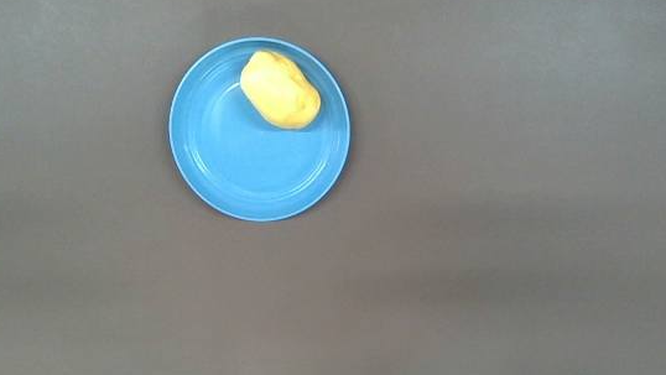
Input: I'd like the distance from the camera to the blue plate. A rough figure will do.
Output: The z-distance from the camera to the blue plate is 22 inches.
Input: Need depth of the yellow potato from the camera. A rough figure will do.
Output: The range from the camera to the yellow potato is 19 inches.
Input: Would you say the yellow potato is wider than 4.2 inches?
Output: No
